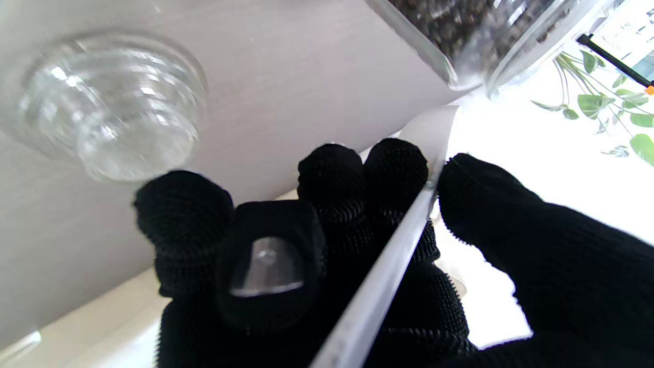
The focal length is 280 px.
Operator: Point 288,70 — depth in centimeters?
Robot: ~25.1 centimeters
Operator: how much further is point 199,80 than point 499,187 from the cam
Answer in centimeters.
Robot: ~13.1 centimeters
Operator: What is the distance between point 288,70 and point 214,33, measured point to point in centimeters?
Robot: ~7.7 centimeters
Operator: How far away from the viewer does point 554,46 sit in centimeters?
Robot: ~18.1 centimeters
